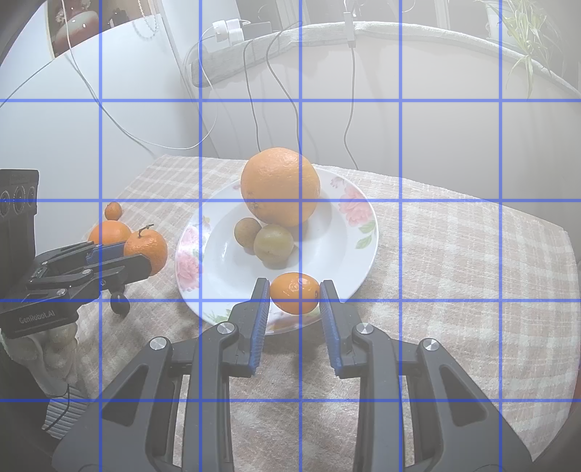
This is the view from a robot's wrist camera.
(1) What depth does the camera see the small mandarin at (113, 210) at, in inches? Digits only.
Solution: 13
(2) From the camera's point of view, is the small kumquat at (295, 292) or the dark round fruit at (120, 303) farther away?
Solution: dark round fruit
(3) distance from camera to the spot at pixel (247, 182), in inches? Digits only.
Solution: 7
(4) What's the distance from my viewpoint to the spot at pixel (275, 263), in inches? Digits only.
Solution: 8
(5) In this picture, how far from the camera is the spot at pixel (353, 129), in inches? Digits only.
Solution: 16
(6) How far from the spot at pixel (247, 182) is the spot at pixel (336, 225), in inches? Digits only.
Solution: 3
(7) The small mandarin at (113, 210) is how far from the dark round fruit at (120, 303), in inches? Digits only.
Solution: 9
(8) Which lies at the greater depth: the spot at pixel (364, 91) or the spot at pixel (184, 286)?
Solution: spot at pixel (364, 91)
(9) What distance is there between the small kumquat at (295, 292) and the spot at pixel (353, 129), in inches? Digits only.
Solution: 15
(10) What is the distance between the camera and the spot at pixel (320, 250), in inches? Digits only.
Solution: 8
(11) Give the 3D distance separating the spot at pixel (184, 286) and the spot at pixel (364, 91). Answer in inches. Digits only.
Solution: 16
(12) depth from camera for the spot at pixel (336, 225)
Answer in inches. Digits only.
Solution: 8
